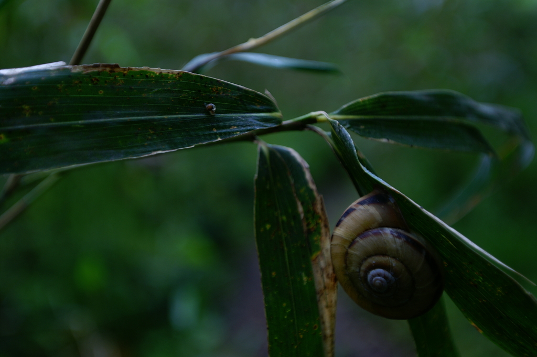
Looking at this photo, what's the depth of the bamboo leaf @ x=293, y=255?
(A) 0.062 m (B) 0.038 m (C) 0.101 m

C

The bamboo leaf @ x=293, y=255 less wide than 0.008 m?
(A) Yes (B) No

B

What distance is the snail shell @ x=384, y=260 from the camera at?
(A) 0.146 m (B) 0.236 m (C) 0.090 m (D) 0.056 m

C

How far into the scene is the plant stem @ x=281, y=128, counting from the camera?
(A) 0.207 m (B) 0.106 m

B

Checking: how far is the snail shell @ x=384, y=260 from the bamboo leaf @ x=293, y=255? I need it in metres.

0.024 m

